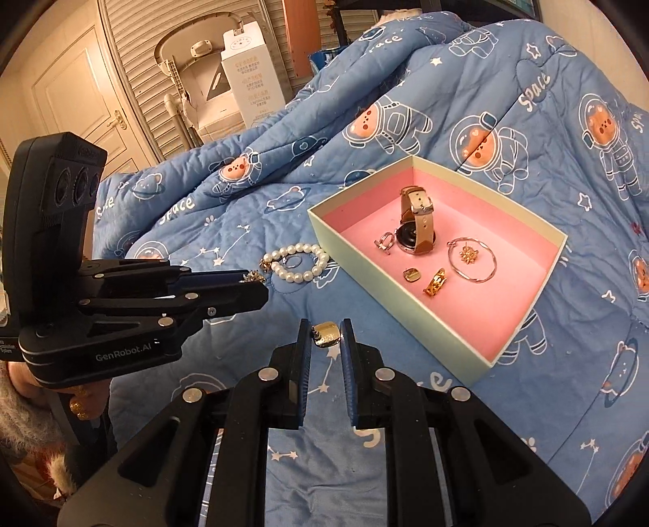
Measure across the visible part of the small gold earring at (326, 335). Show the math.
Actual size ≈ 1.2 cm
Edges: (323, 322), (329, 346)
Size in pixels = sqrt((329 - 323)^2 + (346 - 322)^2) = 25 px
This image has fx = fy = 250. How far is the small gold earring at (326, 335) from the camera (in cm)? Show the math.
Distance from the camera = focal length * actual size / size in pixels = 250 * 1.2 / 25 = 12.0 cm
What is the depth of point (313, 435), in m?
0.141
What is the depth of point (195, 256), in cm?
29.3
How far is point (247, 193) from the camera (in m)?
0.374
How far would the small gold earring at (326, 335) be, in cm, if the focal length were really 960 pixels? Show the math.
Distance from the camera = focal length * actual size / size in pixels = 960 * 1.2 / 25 = 46.1 cm
